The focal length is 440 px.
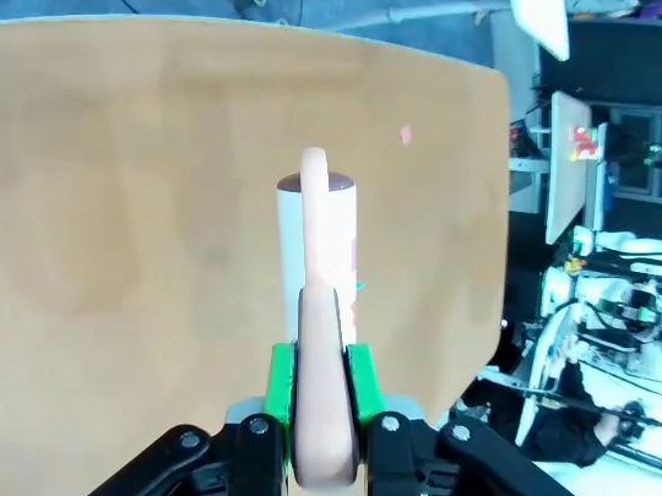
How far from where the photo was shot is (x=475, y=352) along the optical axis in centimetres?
82.0

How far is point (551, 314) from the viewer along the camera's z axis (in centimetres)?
181.4

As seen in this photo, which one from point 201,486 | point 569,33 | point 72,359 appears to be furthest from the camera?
point 569,33

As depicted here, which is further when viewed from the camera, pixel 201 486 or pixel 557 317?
pixel 557 317

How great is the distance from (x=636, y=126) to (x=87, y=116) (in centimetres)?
473.7

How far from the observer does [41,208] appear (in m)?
0.212

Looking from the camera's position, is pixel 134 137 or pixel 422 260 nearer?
pixel 134 137

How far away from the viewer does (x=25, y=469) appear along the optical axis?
0.208m

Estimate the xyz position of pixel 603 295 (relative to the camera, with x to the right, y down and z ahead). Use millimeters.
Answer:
(1175, 202, 1658)

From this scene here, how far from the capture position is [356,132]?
42.7 centimetres

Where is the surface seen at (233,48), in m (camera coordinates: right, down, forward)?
(-0.071, -0.147, 0.300)

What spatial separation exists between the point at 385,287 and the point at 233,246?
22.7cm

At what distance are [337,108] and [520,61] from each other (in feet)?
12.920

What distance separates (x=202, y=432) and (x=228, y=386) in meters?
0.258

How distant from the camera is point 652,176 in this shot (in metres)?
3.589

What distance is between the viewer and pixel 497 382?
6.624ft

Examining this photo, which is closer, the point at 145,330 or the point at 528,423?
the point at 145,330

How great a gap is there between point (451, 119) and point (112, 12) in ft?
2.930

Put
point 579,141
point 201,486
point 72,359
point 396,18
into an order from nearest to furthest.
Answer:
1. point 201,486
2. point 72,359
3. point 396,18
4. point 579,141

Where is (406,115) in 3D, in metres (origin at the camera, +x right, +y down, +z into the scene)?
(0.088, -0.154, 0.499)

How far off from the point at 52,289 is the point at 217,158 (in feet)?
0.480

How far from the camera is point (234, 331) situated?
13.37 inches

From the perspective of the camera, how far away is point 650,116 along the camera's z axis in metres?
3.428
